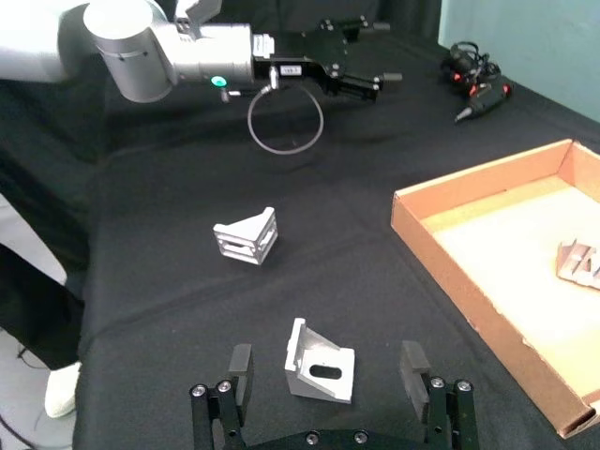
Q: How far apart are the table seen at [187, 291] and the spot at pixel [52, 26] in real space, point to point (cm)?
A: 26.9 cm.
